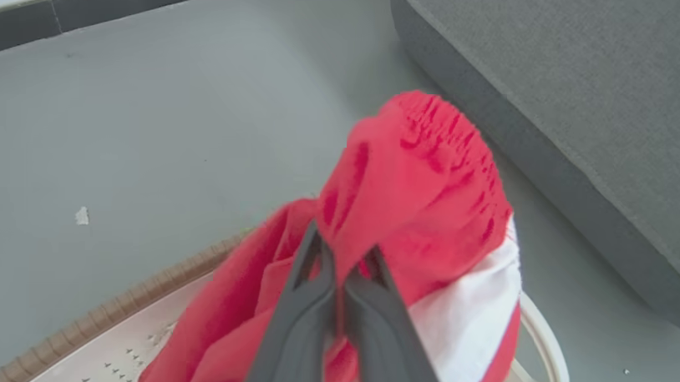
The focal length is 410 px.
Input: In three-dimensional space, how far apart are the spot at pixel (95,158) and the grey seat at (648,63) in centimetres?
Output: 46 centimetres
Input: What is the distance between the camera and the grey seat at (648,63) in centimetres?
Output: 28 centimetres
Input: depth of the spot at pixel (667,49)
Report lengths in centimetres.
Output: 26 centimetres
